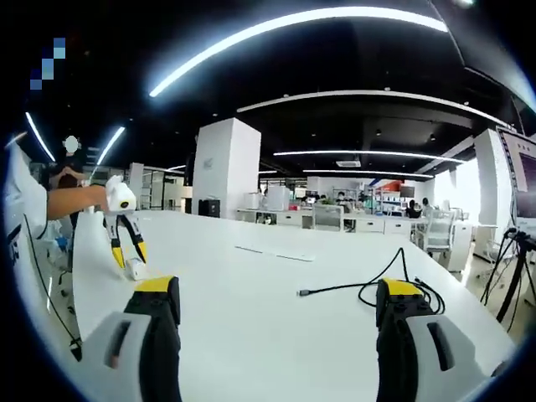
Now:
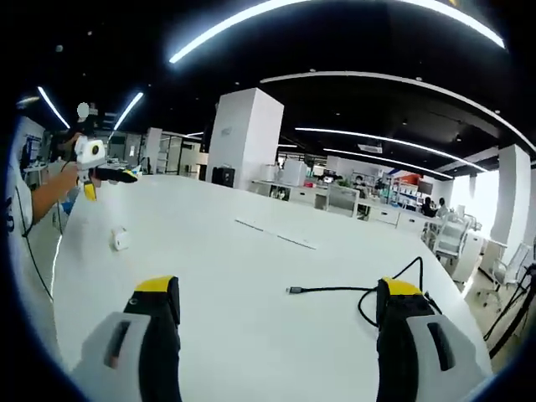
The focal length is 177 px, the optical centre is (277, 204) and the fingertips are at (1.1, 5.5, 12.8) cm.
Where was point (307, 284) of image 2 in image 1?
[313, 287]
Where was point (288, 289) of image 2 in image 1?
[298, 292]
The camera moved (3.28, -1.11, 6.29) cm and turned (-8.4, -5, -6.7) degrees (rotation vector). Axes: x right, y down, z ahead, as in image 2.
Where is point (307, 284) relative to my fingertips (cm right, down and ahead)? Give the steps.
In image 1: (313, 287)
Lens distortion: too large to triangulate
Estimated depth: about 29.8 cm
Right of the camera: about 5.5 cm
Down from the camera: about 14.7 cm
From the fingertips = (right, down, depth) - fingertips = (5.5, 14.7, 29.8) - (1.1, 5.5, 12.8) = (4.4, 9.2, 17.0) cm
Between the fingers? no
